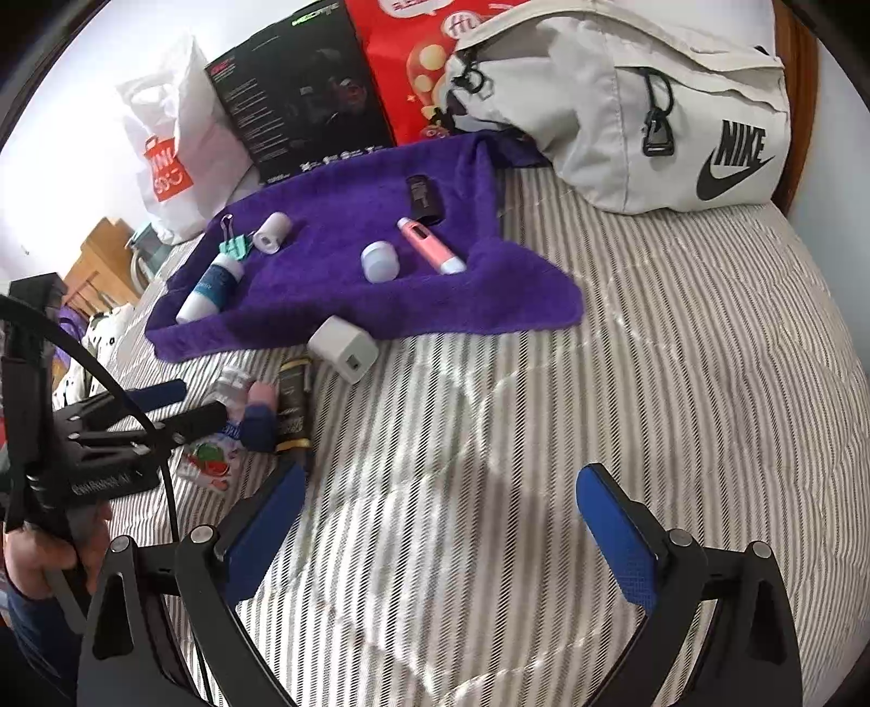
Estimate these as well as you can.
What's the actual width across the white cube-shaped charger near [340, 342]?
2.5 cm
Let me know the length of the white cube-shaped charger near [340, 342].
3.8 cm
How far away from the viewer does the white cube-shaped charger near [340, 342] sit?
17.7 cm
